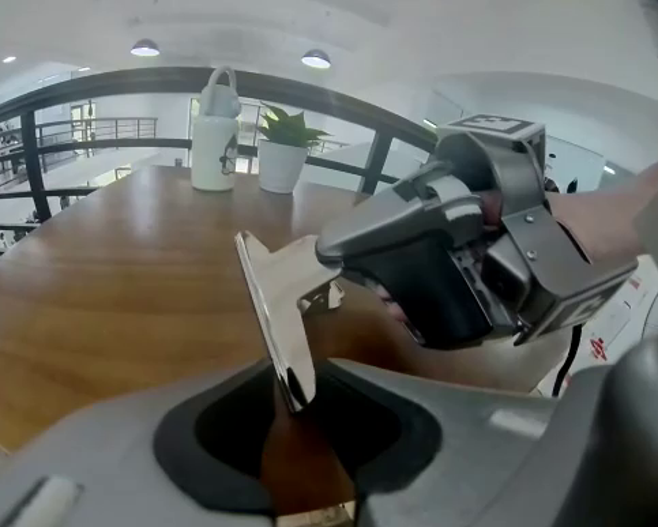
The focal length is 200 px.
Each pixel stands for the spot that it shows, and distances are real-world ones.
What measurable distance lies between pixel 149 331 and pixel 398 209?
0.172m

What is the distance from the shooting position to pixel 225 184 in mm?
326

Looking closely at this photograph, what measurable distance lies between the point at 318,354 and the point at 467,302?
0.101 m

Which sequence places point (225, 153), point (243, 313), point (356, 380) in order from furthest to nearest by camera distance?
point (225, 153) → point (243, 313) → point (356, 380)

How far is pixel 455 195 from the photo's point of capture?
0.112 meters

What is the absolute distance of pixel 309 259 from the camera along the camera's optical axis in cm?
15.4

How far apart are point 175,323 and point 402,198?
165mm

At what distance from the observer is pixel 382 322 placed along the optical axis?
0.175 m

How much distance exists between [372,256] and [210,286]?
0.125 metres

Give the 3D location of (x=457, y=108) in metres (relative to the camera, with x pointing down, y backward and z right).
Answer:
(-2.668, -2.901, 2.368)

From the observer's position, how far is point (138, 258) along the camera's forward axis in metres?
0.139

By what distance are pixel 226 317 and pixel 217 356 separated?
0.030 metres

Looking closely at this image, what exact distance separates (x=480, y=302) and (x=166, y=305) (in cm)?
20.8

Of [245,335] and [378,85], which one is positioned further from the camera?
[378,85]

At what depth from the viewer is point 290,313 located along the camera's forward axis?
0.126m

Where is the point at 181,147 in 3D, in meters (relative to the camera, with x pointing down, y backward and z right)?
(-0.381, -0.503, -0.463)

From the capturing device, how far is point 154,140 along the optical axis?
0.457 meters

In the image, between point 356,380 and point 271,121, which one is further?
point 271,121

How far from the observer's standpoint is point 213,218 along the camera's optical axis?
0.783 ft

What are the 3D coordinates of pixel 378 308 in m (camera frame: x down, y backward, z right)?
(0.041, -0.189, 0.045)

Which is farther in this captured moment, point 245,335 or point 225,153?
point 225,153

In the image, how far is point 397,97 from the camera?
2.992m

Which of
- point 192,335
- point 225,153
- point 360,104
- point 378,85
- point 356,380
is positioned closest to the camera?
point 356,380
